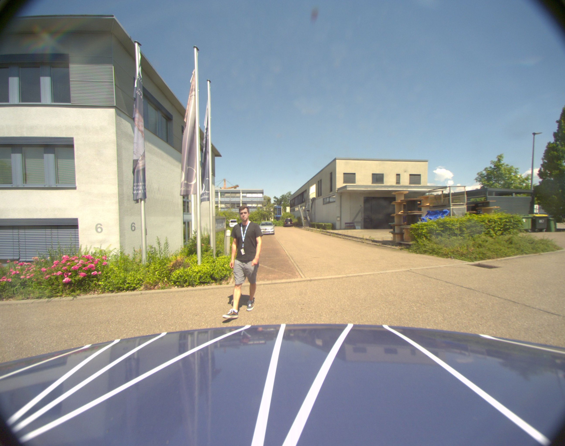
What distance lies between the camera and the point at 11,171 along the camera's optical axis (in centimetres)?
791

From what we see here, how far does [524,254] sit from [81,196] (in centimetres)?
1682

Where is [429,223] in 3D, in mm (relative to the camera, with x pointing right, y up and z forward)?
(7416, 83, 10098)

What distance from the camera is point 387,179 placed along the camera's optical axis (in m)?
25.7

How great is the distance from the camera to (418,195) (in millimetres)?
26122

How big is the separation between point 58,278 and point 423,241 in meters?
11.7

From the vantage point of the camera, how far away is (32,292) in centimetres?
455

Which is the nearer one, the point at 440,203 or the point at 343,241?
the point at 440,203

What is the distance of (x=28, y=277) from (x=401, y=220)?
46.4 feet

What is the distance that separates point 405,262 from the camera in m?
7.22

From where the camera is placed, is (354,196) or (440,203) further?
(354,196)

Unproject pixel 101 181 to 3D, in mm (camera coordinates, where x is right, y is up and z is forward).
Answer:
(-7276, 1761, 7905)

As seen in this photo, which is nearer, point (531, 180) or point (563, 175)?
point (563, 175)

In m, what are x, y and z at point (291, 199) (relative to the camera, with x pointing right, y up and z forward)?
(2.91, 8.82, 68.70)

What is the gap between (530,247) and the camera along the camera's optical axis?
784 cm

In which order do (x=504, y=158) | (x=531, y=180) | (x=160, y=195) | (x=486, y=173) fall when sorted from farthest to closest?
1. (x=486, y=173)
2. (x=504, y=158)
3. (x=531, y=180)
4. (x=160, y=195)

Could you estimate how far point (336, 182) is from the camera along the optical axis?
25.1 meters

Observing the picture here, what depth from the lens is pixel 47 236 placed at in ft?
26.4

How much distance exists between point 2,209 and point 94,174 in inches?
149

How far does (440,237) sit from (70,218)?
15197 millimetres

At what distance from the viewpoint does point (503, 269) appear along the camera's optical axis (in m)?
5.99

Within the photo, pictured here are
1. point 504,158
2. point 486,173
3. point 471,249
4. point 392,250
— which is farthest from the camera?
point 486,173

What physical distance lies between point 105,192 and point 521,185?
34601 millimetres
